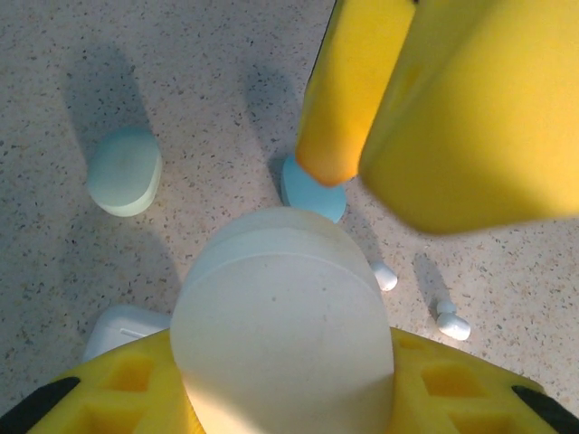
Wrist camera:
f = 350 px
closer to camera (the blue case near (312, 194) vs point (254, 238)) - point (254, 238)
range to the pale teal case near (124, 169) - 22.2cm
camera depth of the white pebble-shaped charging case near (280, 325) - 5.8cm
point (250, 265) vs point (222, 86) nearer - point (250, 265)
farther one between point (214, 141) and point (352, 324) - point (214, 141)
